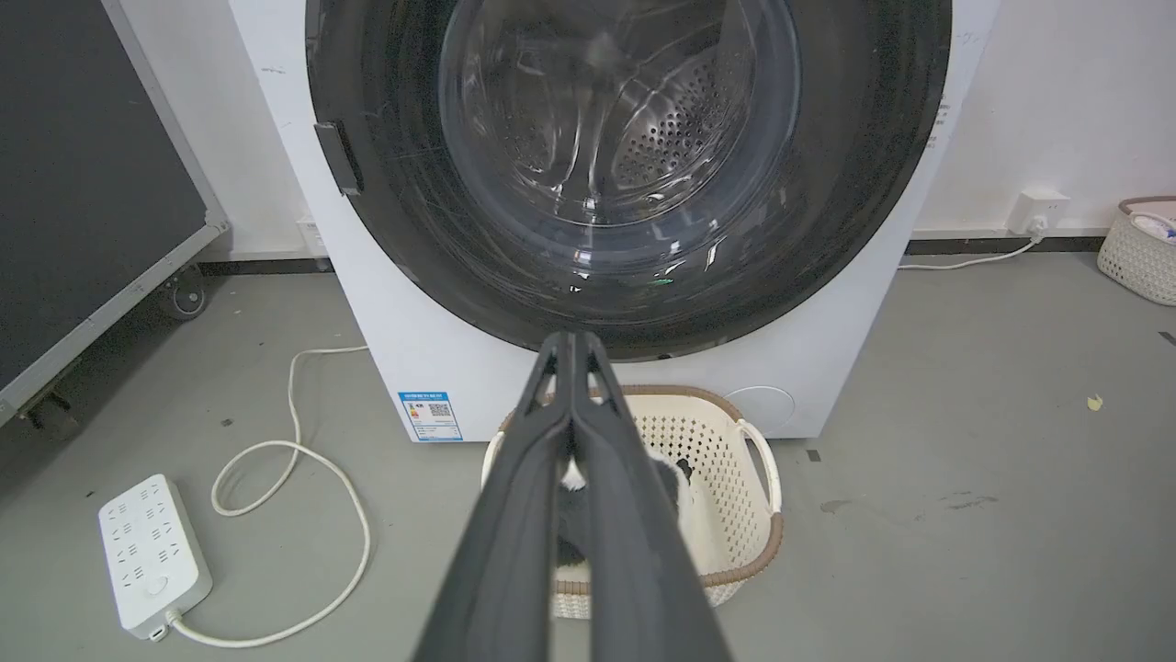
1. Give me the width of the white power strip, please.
about 11.6 centimetres
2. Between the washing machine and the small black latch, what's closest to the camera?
the small black latch
